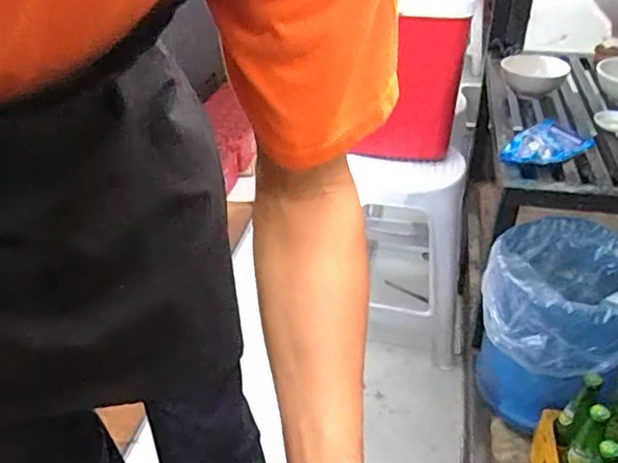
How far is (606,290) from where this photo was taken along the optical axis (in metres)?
1.034

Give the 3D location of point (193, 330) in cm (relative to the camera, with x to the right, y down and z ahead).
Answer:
(-11.9, 10.2, 60.9)

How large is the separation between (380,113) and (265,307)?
0.151m

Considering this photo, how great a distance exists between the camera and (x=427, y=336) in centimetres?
137.7

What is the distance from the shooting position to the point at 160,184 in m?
0.562

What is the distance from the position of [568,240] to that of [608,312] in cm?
23.8

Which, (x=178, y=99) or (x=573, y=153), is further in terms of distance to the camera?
(x=573, y=153)

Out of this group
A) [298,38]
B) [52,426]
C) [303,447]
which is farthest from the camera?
[52,426]

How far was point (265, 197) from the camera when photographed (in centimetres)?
41.0

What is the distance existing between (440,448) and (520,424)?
0.218m

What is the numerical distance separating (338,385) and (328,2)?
22.7 cm

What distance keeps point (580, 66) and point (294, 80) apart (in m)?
1.425

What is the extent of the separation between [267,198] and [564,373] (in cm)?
67.5

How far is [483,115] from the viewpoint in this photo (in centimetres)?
169.8

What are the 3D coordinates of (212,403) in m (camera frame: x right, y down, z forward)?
(-0.103, 0.183, 0.627)

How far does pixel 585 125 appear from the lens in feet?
4.163

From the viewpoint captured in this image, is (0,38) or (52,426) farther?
(52,426)

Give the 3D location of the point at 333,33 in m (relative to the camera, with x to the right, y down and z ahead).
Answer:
(0.012, -0.101, 0.300)

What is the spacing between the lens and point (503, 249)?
1.004 metres

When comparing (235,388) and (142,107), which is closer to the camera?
(142,107)

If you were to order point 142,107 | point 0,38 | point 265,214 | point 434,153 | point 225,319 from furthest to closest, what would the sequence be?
point 434,153 → point 225,319 → point 142,107 → point 265,214 → point 0,38

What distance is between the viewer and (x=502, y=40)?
5.287 ft

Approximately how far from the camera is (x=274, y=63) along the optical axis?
30.8cm
